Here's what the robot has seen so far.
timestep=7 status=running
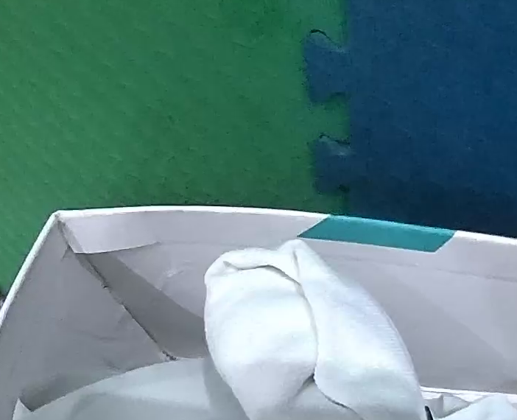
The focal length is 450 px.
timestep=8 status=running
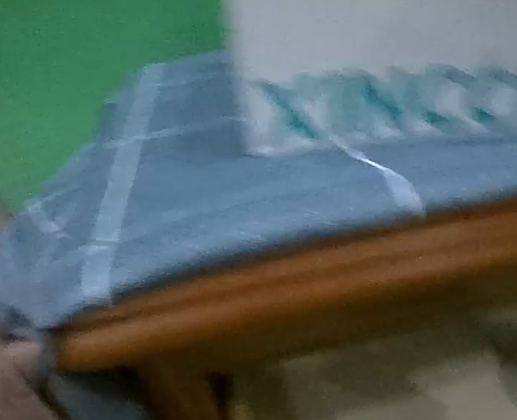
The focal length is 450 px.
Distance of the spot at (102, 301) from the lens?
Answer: Estimated at 16.3 cm.
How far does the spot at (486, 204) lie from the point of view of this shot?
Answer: Somewhere near 18.0 cm.
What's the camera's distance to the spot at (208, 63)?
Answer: The spot at (208, 63) sits about 43.9 cm away.
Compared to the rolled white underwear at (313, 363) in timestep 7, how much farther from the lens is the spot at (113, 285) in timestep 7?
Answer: 7.5 cm behind.
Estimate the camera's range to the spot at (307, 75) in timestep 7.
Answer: About 24.7 cm.
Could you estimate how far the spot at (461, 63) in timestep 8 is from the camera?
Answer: It's about 22.1 cm away.
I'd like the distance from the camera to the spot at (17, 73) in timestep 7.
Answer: It's 30.0 cm away.
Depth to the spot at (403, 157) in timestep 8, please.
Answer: It's roughly 21.6 cm from the lens.
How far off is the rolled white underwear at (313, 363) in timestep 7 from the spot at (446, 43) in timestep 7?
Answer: It comes to 17.7 cm.
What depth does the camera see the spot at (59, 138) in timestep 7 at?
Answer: It's roughly 33.9 cm from the lens.
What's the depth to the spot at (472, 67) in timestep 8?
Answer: 22.2 cm or so.
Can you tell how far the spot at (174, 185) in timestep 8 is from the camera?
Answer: Roughly 22.8 cm from the viewpoint.
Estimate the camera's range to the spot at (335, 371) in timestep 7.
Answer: Looks like 8.7 cm.
